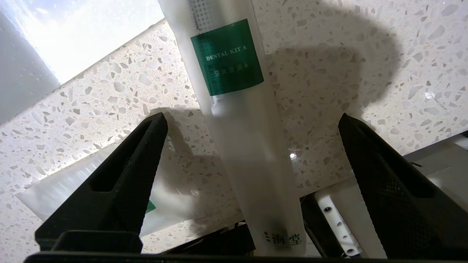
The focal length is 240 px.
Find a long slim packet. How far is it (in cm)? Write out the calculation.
Location: (237, 120)
Endpoints: (211, 135), (277, 109)
Apparent span = sqrt((277 - 211)**2 + (135 - 109)**2) = 71 px
Real span ~ 3.8 cm
Depth = focal length * real span / apparent span = 240 * 3.8 / 71 = 12.8 cm
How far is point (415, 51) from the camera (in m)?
0.11
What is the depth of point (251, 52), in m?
0.10
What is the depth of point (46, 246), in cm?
6.3
